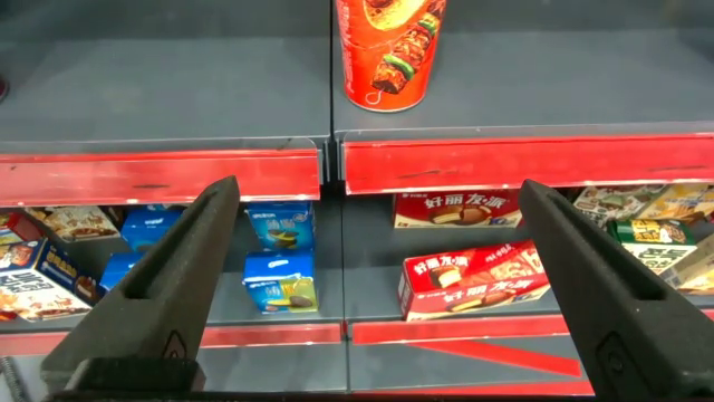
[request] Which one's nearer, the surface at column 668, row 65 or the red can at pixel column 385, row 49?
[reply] The red can at pixel column 385, row 49
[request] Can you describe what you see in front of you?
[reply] I see dark store-style shelves with red edge strips, holding a red cylindrical container on the upper shelf and various boxed snacks on the shelf below, with two dark gripper fingers in the foreground.
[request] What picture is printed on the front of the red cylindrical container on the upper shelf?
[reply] It shows skewered food with pieces of meat and green vegetables.
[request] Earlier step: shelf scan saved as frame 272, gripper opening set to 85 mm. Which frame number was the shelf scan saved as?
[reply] The shelf scan was saved as frame 272.
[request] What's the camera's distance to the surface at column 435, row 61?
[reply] 33.3 cm
